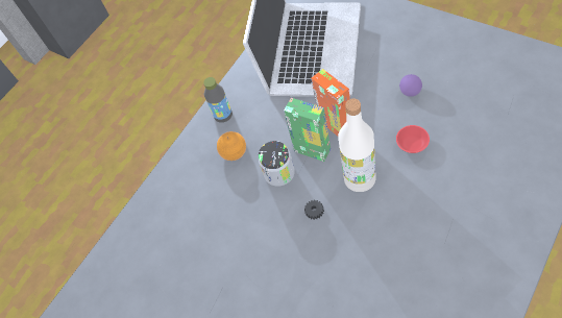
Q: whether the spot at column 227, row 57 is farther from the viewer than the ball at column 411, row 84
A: yep
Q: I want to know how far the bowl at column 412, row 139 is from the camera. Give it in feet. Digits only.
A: 4.8
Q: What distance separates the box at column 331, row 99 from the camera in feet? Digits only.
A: 4.5
